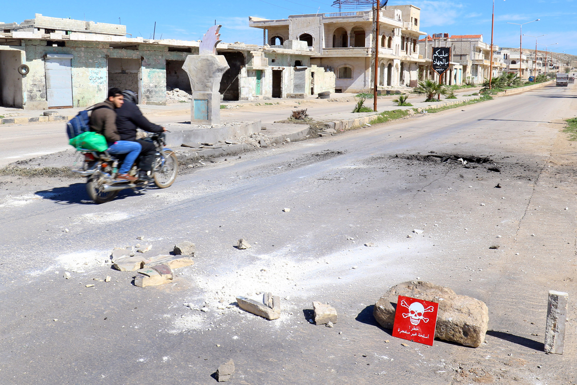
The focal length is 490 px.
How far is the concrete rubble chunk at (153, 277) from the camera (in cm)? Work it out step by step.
Opposite edges: (134, 280), (172, 273)
Actual size ≈ 34.9 cm
Size in the image = √((172 − 134)² + (280 − 273)²) = 39 px
Depth = focal length × actual size ÷ size in the image = 490 × 34.9 ÷ 39 = 438.5 cm
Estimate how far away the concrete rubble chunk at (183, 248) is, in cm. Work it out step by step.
Opposite edges: (173, 249), (195, 249)
Actual size ≈ 22.6 cm
Size in the image = 195 − 173 = 22 px
Depth = focal length × actual size ÷ size in the image = 490 × 22.6 ÷ 22 = 503.4 cm
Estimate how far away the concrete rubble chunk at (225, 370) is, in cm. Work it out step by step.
Opposite edges: (232, 360), (217, 381)
Actual size ≈ 15.7 cm
Size in the image = √((232 − 217)² + (381 − 360)²) = 26 px
Depth = focal length × actual size ÷ size in the image = 490 × 15.7 ÷ 26 = 295.9 cm
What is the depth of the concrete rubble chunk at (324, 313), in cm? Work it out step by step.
Opposite edges: (313, 313), (337, 313)
Actual size ≈ 17.6 cm
Size in the image = 337 − 313 = 24 px
Depth = focal length × actual size ÷ size in the image = 490 × 17.6 ÷ 24 = 359.3 cm
